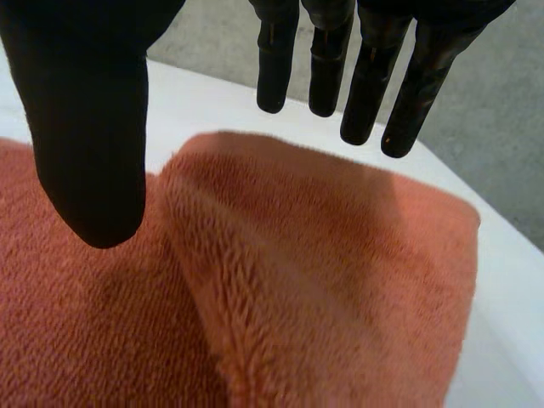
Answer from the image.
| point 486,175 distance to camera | 25 inches |
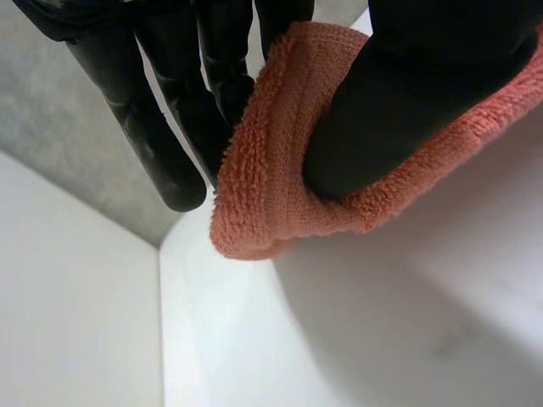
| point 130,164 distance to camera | 25 inches |
